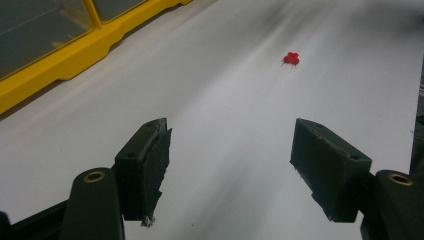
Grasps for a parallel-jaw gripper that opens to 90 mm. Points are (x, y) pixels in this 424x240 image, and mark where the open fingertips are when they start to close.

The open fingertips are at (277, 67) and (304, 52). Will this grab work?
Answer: No

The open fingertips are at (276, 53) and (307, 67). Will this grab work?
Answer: Yes

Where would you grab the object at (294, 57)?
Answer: [[290, 50], [292, 68]]

